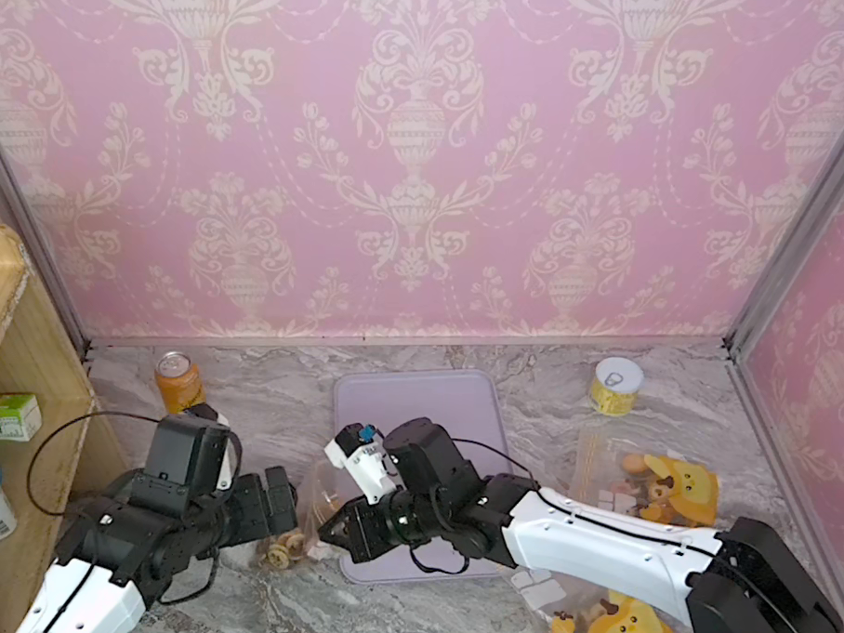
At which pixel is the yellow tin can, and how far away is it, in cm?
(615, 384), 109.4 cm
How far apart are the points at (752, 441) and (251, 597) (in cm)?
80.9
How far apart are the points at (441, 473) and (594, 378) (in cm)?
53.7
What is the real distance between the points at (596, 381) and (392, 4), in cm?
62.6
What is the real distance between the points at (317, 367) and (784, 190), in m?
0.772
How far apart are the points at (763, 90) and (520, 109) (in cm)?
31.6
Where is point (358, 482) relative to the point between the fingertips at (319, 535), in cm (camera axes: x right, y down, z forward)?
4.8, -7.1, -6.4
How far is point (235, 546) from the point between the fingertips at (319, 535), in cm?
16.3
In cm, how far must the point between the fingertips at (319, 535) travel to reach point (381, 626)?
17.1
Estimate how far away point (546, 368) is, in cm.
119.4
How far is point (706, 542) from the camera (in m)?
0.513
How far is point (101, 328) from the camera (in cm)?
125.2
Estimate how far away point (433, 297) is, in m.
1.183
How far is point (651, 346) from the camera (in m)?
1.222
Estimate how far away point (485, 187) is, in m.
1.029
